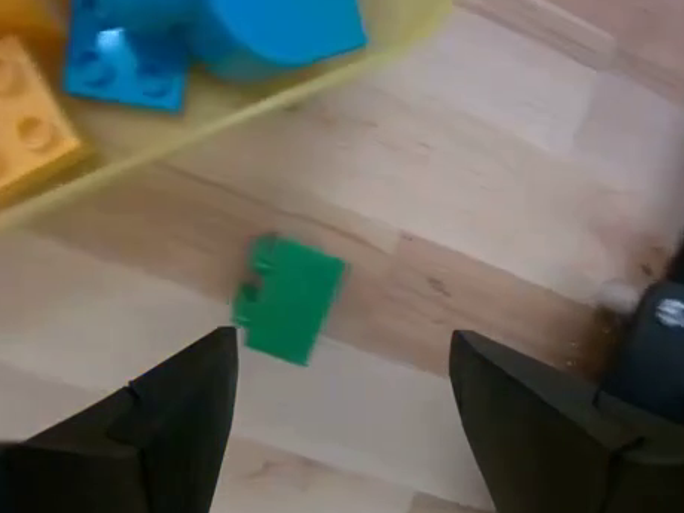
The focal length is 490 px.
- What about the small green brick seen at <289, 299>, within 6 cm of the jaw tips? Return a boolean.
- true
